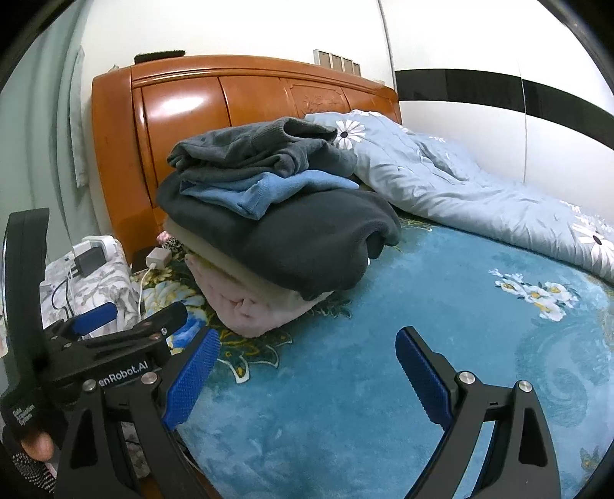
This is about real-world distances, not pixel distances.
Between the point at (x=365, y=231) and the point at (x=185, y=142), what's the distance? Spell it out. eleven inches
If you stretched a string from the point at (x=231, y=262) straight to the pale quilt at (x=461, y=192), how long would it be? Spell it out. twenty-six inches
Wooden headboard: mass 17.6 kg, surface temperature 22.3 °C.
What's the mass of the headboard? The headboard's mass is 17.6 kg.
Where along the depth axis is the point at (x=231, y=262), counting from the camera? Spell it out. eleven inches
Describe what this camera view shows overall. A bed with a blue floral sheet and a glossy wooden headboard, with a stack of folded dark, blue and pink fabrics near the head and a light-blue daisy-print quilt bunched along the far side. Black gripper parts with blue pads show in the foreground, one marked "GenRobot.AI". A pale green curtain and a small table with cables are at the left.
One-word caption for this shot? Bedroom
